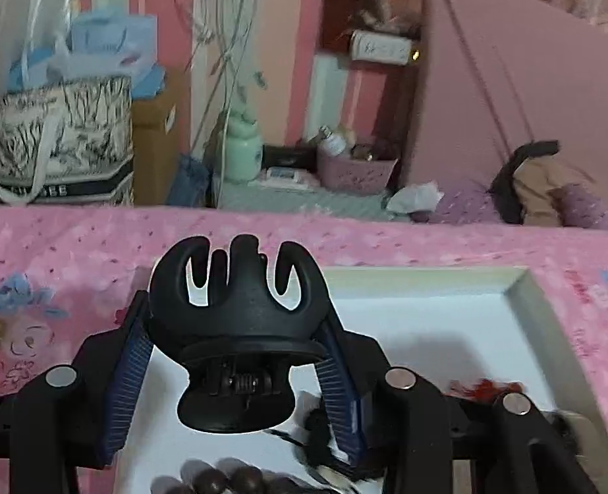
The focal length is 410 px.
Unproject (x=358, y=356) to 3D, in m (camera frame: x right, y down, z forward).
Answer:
(0.013, 0.025, 0.091)

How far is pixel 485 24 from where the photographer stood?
30.62 inches

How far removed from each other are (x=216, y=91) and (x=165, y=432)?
2.737ft

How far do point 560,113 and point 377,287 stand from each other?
97.3 cm

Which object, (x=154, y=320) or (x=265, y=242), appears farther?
(x=265, y=242)

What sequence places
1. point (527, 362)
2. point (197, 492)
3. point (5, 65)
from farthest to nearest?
point (5, 65)
point (527, 362)
point (197, 492)

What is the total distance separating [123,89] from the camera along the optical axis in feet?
1.74

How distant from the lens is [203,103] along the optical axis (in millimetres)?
903

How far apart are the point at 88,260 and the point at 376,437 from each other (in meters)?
0.29

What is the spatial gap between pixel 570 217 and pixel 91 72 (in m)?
1.05

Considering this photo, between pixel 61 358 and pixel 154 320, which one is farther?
pixel 61 358

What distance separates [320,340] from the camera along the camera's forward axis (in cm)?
10.2

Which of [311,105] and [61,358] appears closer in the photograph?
[61,358]

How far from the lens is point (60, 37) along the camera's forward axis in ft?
2.21

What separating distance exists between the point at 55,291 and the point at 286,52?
777mm

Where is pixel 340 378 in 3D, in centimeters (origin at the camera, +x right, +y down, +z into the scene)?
(0.9, 2.9, 8.6)

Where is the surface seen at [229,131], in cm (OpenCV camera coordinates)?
(-16.7, -26.4, 89.4)

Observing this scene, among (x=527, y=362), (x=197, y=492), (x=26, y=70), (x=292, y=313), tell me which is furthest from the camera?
(x=26, y=70)

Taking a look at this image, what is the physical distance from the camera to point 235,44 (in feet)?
2.69

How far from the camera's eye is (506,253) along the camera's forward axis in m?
0.39

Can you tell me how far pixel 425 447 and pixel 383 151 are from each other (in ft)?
3.28

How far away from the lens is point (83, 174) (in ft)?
1.70

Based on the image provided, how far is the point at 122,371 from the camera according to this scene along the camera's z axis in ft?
0.26
